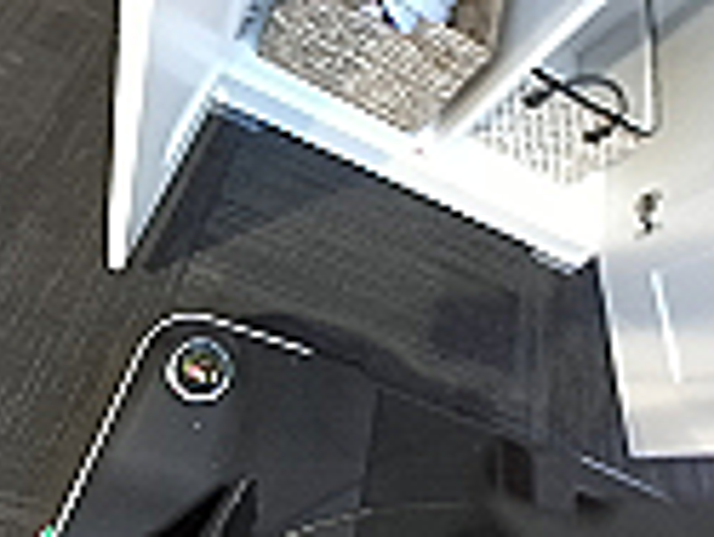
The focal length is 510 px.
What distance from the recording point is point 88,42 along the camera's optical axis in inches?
30.91

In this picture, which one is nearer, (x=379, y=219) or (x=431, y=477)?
(x=431, y=477)

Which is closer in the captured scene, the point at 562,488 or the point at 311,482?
the point at 311,482

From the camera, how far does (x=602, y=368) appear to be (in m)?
1.045

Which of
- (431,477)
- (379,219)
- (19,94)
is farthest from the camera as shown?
(379,219)

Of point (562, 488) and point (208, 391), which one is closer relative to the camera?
point (208, 391)

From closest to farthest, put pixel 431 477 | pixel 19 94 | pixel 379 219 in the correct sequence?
pixel 431 477 < pixel 19 94 < pixel 379 219

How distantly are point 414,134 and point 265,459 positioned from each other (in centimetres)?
65.0

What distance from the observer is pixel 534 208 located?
1.007 m

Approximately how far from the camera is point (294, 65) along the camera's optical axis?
2.726 ft

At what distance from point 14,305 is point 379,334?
528 millimetres

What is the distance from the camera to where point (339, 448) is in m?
0.464

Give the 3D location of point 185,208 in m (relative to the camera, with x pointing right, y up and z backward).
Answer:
(-0.262, 0.091, -0.764)

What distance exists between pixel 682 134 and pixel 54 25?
1075mm

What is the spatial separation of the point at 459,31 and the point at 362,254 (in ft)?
1.351

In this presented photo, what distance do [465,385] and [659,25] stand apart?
0.846 metres

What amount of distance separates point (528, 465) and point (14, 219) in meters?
0.701

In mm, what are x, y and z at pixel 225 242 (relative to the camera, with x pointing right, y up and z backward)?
(-202, 39, -775)

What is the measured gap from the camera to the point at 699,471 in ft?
3.454

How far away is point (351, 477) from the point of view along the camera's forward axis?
456mm

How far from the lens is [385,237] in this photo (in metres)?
0.921

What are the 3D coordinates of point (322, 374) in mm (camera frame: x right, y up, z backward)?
(-34, -103, -492)

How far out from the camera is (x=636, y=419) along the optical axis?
88.6cm
